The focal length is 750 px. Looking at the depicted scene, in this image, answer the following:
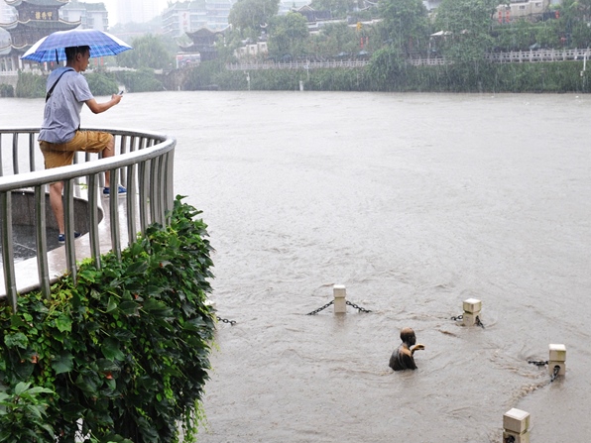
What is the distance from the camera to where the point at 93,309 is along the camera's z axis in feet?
9.43

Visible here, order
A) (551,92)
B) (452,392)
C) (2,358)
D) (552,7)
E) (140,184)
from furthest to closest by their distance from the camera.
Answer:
(552,7) > (551,92) > (452,392) > (140,184) > (2,358)

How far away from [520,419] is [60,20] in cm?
6145

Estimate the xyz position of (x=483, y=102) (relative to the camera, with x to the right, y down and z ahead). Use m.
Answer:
(8.30, -5.26, 32.79)

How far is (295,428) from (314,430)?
0.13 m

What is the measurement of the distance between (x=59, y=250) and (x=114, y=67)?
7082 cm

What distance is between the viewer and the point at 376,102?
1445 inches

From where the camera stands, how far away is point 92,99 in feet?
15.7

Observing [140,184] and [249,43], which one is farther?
[249,43]

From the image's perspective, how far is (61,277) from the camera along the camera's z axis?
2.86 metres

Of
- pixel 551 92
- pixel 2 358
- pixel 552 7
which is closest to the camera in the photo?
pixel 2 358

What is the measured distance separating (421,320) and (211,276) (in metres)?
3.11

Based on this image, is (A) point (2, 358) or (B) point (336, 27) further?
(B) point (336, 27)

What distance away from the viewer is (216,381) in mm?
5854

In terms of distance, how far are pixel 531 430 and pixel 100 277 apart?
124 inches

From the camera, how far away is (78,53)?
4.95 m

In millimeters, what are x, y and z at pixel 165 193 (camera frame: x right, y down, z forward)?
(-711, -152, 4154)

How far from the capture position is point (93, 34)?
529 cm

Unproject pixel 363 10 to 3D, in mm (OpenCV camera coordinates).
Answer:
(5419, -16842, 59571)

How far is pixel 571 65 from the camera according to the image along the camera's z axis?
121 feet

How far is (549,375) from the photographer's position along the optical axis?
18.2 feet

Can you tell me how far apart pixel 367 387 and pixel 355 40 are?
170 feet

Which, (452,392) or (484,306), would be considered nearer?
(452,392)
